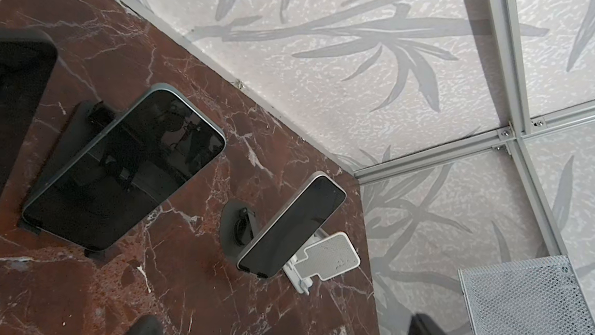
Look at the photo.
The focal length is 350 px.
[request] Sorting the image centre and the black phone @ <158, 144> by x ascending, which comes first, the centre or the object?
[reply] the object
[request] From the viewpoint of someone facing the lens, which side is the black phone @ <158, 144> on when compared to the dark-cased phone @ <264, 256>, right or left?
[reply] right
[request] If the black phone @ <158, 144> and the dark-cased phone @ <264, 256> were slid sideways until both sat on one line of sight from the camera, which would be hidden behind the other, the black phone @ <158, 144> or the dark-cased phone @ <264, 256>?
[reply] the dark-cased phone
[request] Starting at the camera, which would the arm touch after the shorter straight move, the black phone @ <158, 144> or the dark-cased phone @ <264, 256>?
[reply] the black phone
